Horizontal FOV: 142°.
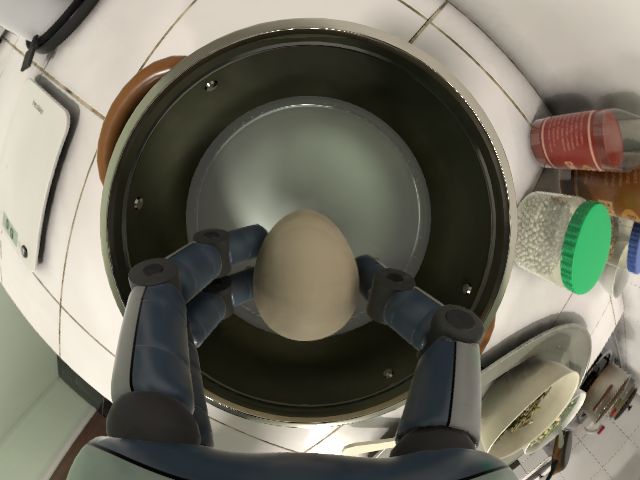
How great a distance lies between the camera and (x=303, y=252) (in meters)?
0.097

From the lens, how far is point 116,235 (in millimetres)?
97

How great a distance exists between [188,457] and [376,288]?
90 mm

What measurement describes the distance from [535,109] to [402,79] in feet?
0.755

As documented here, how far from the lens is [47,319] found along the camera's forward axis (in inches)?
8.60

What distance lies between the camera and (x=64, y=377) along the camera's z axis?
1.196 m

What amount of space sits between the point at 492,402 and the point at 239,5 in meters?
0.536

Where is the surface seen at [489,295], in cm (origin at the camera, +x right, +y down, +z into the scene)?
(8.9, 2.9, 11.3)

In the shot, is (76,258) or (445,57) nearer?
(445,57)

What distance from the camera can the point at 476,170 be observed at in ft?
0.370

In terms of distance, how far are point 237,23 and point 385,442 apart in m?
0.471

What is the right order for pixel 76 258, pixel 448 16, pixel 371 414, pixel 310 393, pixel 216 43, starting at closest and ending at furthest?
pixel 216 43
pixel 371 414
pixel 310 393
pixel 448 16
pixel 76 258

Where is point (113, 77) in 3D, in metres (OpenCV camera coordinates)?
(-0.208, -0.164, 0.163)

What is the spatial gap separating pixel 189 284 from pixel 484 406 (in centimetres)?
39.4

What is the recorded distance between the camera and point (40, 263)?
200 mm

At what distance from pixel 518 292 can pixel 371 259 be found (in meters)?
0.247

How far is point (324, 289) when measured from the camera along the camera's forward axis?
96 mm

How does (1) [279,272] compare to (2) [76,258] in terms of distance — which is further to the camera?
(2) [76,258]

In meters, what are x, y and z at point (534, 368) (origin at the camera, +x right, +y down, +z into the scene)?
(0.285, 0.171, 0.228)

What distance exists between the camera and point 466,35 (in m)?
0.172

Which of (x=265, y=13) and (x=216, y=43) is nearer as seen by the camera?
(x=216, y=43)

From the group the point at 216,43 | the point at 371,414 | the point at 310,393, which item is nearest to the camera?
the point at 216,43

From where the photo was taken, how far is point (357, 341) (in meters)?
0.188
